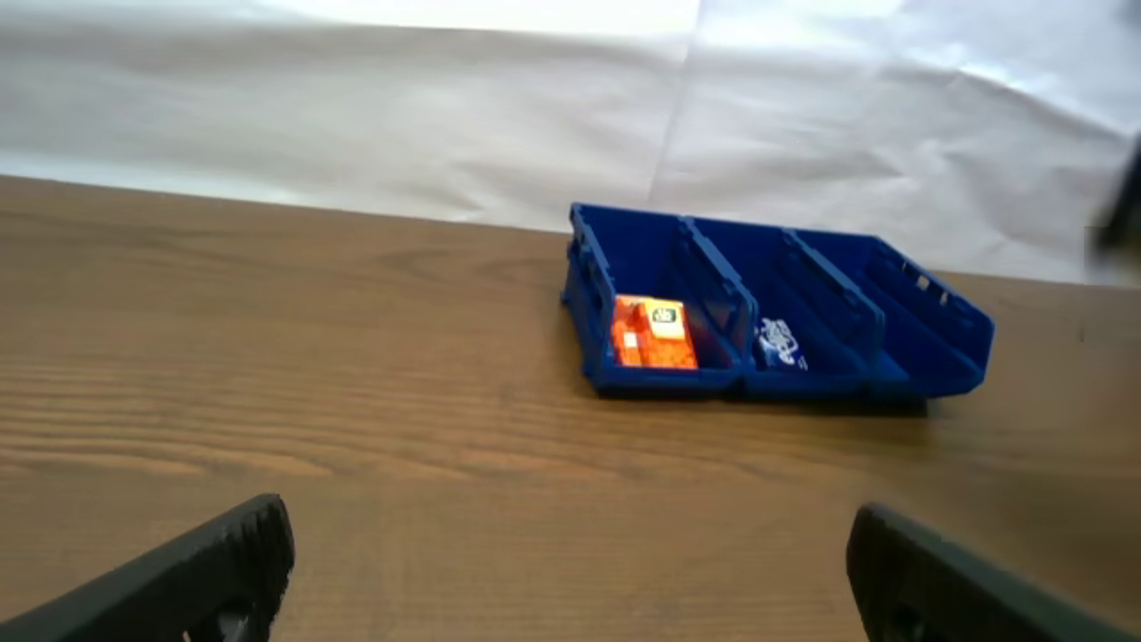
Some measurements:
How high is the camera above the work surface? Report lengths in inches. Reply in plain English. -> It's 9.7 in up.
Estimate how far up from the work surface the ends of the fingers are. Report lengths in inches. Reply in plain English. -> The tips are 6.5 in up.
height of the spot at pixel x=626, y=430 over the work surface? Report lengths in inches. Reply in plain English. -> Its height is 0.0 in.
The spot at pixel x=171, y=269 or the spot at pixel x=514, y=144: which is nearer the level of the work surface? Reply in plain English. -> The spot at pixel x=171, y=269 is lower.
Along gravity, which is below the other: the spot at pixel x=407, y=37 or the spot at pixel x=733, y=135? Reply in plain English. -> The spot at pixel x=733, y=135 is lower.
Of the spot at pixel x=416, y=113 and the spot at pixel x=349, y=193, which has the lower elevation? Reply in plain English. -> It's the spot at pixel x=349, y=193.
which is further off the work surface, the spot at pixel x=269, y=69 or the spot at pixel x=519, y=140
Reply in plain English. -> It's the spot at pixel x=269, y=69.
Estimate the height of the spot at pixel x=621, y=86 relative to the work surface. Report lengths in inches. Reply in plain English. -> It's 6.1 in up.
